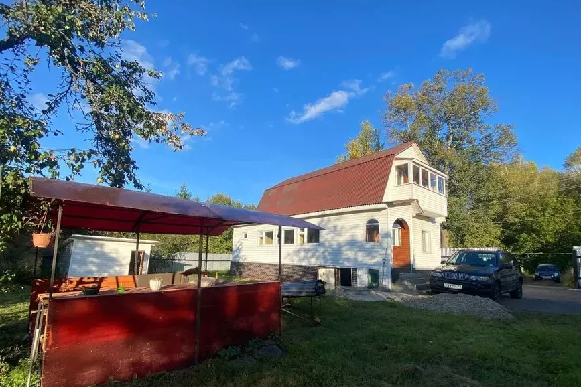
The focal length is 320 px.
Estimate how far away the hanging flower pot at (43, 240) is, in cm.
418.0
